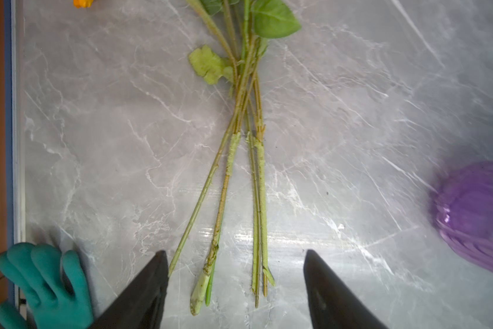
The teal glove at pixel (28, 264) never gets reached by a sideways scan starting at the image centre if the scan goes which way, left or right?

right

If the gripper closed right now aiming at the teal glove at pixel (28, 264), on which side of the gripper, from the camera's view, would the teal glove at pixel (28, 264) be left behind, right or left?

left

